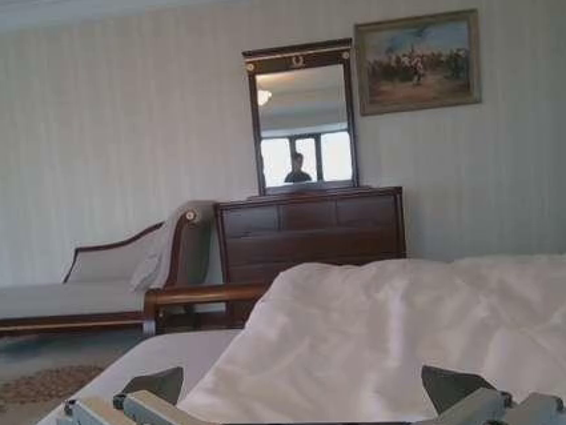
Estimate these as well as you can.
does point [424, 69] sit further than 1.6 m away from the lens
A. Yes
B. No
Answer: A
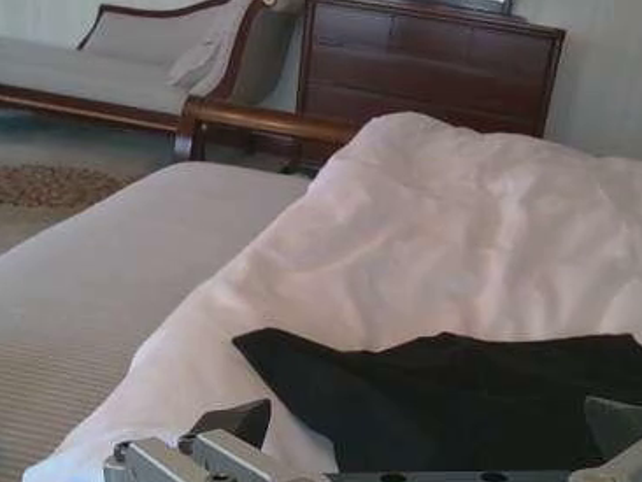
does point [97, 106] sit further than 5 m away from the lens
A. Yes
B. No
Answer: B
